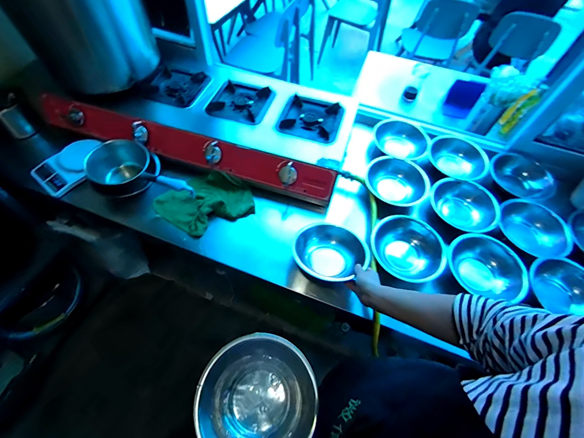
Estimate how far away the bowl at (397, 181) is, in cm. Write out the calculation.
Endpoints: (365, 181), (429, 181)
Actual size ≈ 19.7 cm
Apparent size = 429 - 365 = 64 px
Focal length ≈ 290 px
Distance from the camera = focal length · actual size / apparent size = 290 · 19.7 / 64 = 89.3 cm
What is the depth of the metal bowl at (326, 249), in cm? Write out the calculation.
Endpoints: (292, 251), (370, 251)
Actual size ≈ 19.2 cm
Apparent size = 370 - 292 = 78 px
Distance from the camera = focal length · actual size / apparent size = 290 · 19.2 / 78 = 71.4 cm
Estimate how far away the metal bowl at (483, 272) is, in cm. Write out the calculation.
Endpoints: (449, 268), (526, 268)
Actual size ≈ 19.8 cm
Apparent size = 526 - 449 = 77 px
Distance from the camera = focal length · actual size / apparent size = 290 · 19.8 / 77 = 74.6 cm
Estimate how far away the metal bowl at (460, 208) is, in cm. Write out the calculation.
Endpoints: (431, 205), (499, 205)
Actual size ≈ 19.8 cm
Apparent size = 499 - 431 = 68 px
Distance from the camera = focal length · actual size / apparent size = 290 · 19.8 / 68 = 84.4 cm
